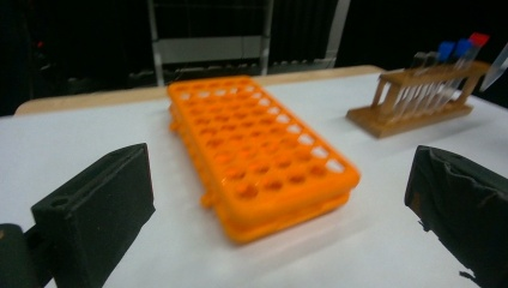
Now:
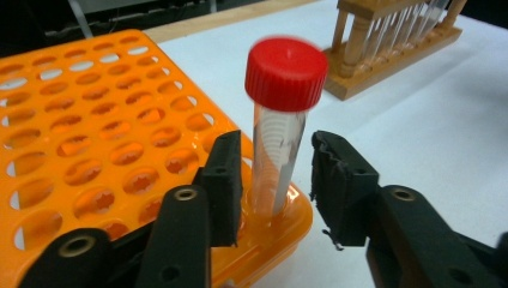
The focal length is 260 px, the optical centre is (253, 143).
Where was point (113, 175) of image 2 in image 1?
[254, 144]
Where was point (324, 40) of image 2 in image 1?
[365, 101]
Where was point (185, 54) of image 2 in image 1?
hidden
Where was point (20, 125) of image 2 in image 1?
[200, 116]
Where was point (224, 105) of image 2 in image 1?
hidden
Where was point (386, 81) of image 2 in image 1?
[410, 132]
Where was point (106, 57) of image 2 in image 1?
[232, 90]
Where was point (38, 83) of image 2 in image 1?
[200, 98]
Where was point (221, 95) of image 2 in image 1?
hidden
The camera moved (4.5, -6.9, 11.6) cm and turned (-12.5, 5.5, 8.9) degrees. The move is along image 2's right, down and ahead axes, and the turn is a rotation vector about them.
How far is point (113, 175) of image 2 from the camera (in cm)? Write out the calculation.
Same point in image 1: (254, 144)
Lens distortion: small
Without the rotation = (254, 144) rotated by (12.5, -5.5, -8.9) degrees = (224, 88)
Parallax in x = 224 - 113 = 111 px
Pixels from centre = 224 - 253 = -29 px
Depth = (focal length * move right - pixels from centre * move ahead) / parallax = (260 * 4.5 - (-29) * 11.6) / 111 = (1170 - (-336.4)) / 111 = 1506.4 / 111 = 13.6 cm
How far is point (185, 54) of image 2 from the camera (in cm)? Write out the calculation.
Same point in image 1: hidden, so can't triangulate
Estimated depth ≈ 31.3 cm
